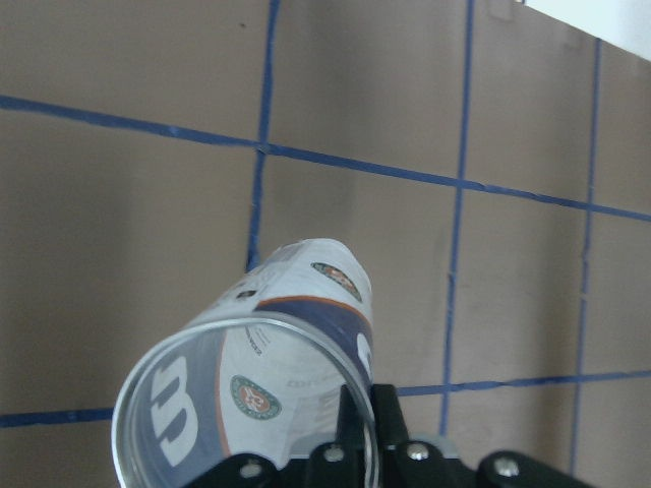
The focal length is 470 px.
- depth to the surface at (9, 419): 36.1 cm.
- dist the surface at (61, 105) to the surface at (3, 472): 28.8 cm.
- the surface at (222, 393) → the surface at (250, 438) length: 2.3 cm.
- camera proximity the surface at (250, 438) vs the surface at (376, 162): The surface at (250, 438).
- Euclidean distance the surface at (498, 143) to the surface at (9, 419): 56.8 cm.
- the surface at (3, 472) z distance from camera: 36.2 cm.
